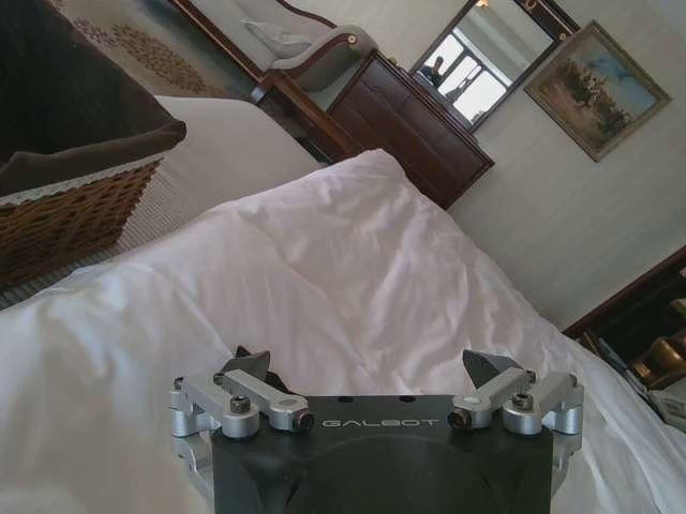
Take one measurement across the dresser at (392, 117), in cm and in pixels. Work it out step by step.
Physical size ≈ 111.9 cm
Endpoints: (351, 80), (467, 186)
Size in pixels = √((467 − 351)² + (186 − 80)²) = 157 px
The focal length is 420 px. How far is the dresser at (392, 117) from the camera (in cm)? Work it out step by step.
Distance = focal length × physical size / size in pixels = 420 × 111.9 / 157 = 299.4 cm
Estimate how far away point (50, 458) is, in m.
0.222
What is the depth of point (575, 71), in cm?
305.0
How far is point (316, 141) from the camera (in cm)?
320.9
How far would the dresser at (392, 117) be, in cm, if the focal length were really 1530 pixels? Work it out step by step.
Distance = focal length × physical size / size in pixels = 1530 × 111.9 / 157 = 1090.5 cm
